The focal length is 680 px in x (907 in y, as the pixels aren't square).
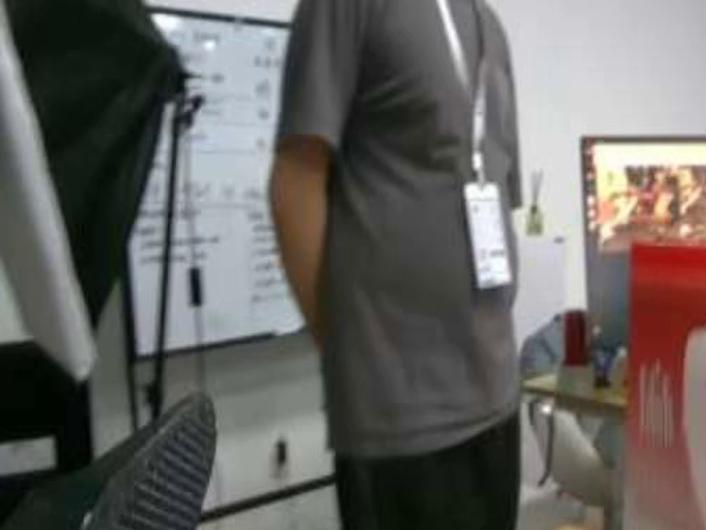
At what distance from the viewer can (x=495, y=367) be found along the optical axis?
3.193ft

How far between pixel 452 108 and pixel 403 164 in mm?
91

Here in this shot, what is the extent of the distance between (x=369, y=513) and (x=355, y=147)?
0.38 meters

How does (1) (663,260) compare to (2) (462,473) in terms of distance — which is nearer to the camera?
(1) (663,260)

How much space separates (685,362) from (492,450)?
0.58 m

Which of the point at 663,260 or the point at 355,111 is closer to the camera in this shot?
the point at 663,260

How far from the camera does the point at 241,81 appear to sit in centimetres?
260.8

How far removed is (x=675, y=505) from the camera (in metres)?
0.43

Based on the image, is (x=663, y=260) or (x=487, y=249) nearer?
(x=663, y=260)

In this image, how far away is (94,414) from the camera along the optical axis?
97.60 inches

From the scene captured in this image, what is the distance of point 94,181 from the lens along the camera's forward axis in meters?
1.16

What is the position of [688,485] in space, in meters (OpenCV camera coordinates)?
(0.223, 0.109, 0.418)

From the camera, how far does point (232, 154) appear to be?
2.60 m

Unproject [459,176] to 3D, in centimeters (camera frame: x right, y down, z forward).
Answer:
(15.5, -9.3, 95.6)

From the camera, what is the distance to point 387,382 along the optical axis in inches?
36.08

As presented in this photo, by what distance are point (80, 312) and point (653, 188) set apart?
110.8 cm

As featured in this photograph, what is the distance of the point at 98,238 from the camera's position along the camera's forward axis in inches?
45.29

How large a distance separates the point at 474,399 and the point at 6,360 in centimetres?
193.9

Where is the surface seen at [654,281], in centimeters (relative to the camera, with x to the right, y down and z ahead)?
(20.4, 0.8, 43.3)

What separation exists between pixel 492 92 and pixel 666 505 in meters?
0.65

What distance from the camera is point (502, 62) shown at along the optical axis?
1042 mm
